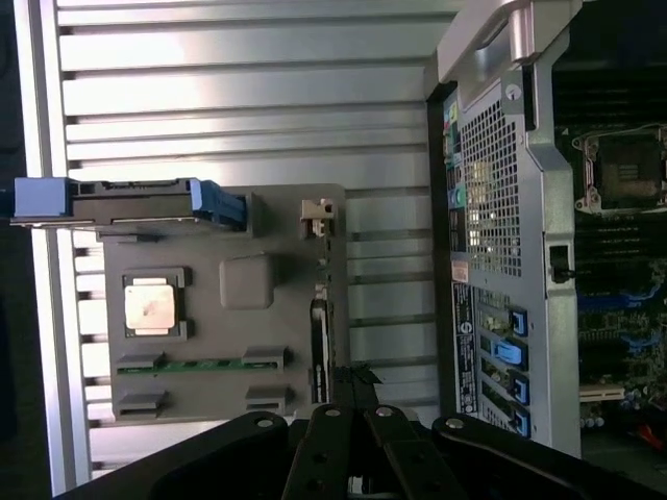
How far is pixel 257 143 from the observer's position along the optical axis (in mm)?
376

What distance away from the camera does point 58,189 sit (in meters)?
0.21

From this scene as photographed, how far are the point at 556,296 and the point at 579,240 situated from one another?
0.612 feet

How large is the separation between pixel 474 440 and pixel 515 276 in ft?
0.58

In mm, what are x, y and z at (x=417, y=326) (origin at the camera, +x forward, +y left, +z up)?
(383, -79, -67)

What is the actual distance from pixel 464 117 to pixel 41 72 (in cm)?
37.5

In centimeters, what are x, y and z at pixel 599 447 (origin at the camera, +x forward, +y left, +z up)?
(34.9, -23.0, -16.6)

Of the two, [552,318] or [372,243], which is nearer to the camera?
[552,318]

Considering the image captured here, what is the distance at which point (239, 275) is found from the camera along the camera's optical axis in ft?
0.76

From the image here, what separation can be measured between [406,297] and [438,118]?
163mm

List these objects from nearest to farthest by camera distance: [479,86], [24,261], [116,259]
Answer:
[479,86] → [116,259] → [24,261]

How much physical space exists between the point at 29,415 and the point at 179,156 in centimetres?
134.5

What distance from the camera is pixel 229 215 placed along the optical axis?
28.6 centimetres

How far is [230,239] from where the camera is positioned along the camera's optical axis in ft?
1.18

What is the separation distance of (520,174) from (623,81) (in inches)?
8.83

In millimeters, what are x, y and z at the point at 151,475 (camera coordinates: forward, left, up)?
(78, 35, -42)

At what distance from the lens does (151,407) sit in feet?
1.14

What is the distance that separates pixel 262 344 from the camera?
37.6 cm

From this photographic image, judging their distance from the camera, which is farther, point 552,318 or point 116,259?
point 116,259

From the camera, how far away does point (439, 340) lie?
0.37 m

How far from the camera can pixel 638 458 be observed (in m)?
0.33

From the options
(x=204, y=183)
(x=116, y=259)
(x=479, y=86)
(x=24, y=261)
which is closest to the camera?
(x=204, y=183)
